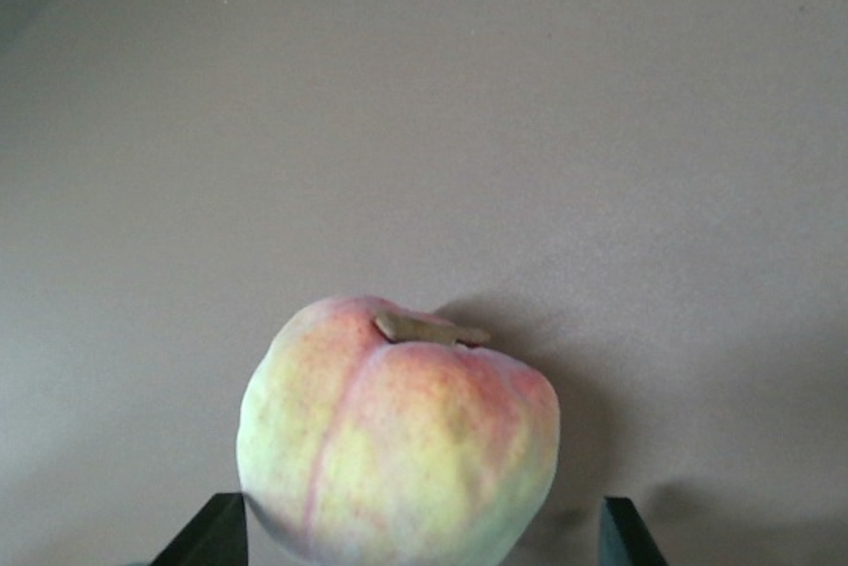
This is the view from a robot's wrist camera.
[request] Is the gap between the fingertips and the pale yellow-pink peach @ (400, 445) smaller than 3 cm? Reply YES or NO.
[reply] NO
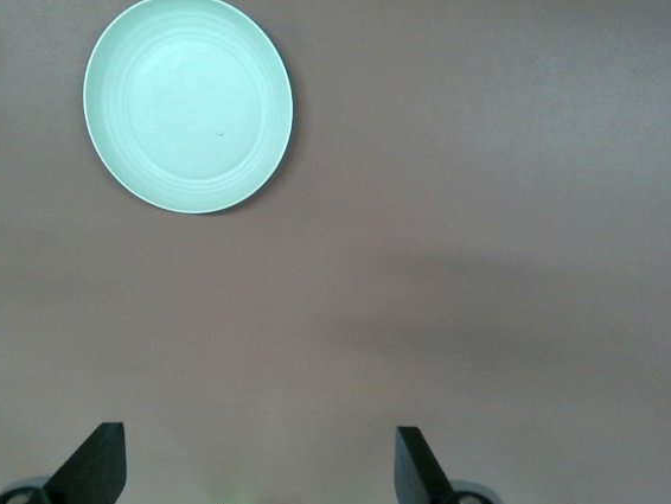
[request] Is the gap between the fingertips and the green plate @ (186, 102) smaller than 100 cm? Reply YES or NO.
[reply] YES
